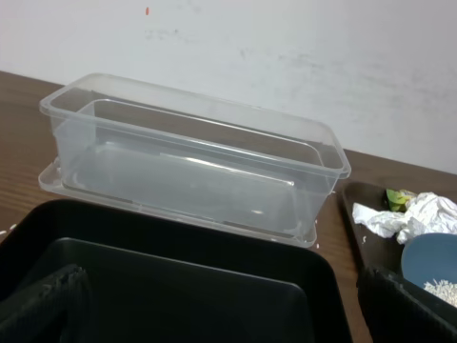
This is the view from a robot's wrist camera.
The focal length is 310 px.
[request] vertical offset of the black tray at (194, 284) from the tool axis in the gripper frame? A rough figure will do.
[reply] Jog 143 millimeters down.
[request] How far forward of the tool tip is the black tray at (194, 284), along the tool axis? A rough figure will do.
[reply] I'd say 136 millimeters.
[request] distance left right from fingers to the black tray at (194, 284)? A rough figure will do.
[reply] About 26 millimeters to the left, I think.
